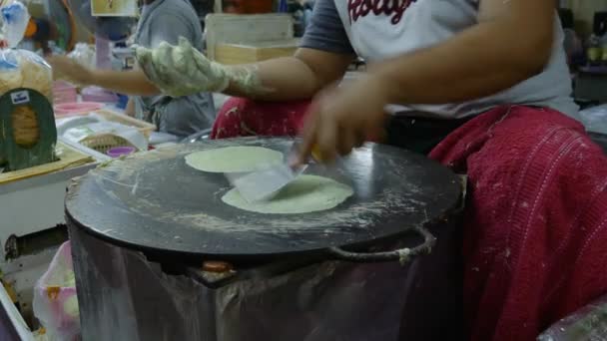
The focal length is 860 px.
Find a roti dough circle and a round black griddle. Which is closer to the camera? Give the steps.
Roti dough circle: pixel (297, 197), depth ≈ 122.3 cm
Round black griddle: pixel (237, 233), depth ≈ 109.7 cm
Comparison: 109.7 < 122.3
Closer: round black griddle
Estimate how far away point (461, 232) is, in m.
1.243
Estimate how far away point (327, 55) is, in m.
1.694
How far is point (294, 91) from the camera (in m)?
1.593
